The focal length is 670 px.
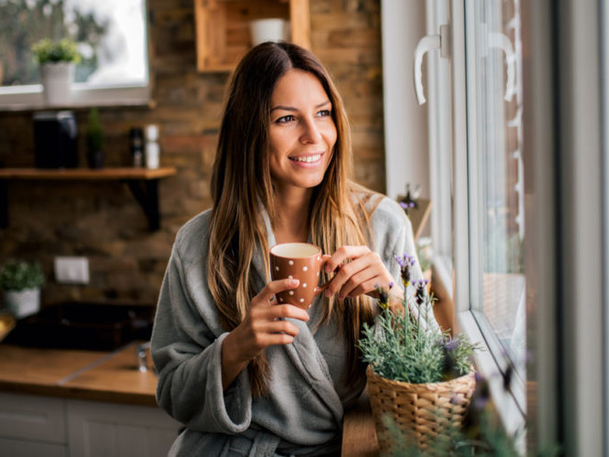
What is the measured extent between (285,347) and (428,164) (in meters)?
1.14

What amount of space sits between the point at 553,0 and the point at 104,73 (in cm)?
242

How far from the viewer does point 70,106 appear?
270cm

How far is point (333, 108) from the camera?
1399 mm

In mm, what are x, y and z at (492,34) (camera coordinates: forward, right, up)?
(1257, 348, 359)

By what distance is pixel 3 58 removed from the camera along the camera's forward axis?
291 centimetres

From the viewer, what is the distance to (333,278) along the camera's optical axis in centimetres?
113

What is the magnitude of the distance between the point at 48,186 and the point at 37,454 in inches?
44.4

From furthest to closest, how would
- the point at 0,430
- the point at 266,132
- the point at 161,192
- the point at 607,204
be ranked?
the point at 161,192
the point at 0,430
the point at 266,132
the point at 607,204

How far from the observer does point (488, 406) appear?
74 centimetres

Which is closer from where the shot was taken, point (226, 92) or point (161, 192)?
point (226, 92)

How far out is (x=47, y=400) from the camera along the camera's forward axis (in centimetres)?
223

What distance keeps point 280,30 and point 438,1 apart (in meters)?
0.54

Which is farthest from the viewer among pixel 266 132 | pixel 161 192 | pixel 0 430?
pixel 161 192

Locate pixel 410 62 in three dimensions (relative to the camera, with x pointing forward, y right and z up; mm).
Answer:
(2325, 363, 569)

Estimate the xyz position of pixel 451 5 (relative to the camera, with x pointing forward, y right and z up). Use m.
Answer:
(1.44, 0.31, 0.47)

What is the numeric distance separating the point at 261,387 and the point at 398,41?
4.69 ft

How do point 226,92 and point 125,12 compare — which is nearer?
point 226,92

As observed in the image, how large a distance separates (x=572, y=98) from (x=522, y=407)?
1.53ft

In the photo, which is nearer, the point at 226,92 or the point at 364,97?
the point at 226,92

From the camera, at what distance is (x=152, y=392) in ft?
6.81

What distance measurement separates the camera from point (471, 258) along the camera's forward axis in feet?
4.75

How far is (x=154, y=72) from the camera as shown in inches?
104
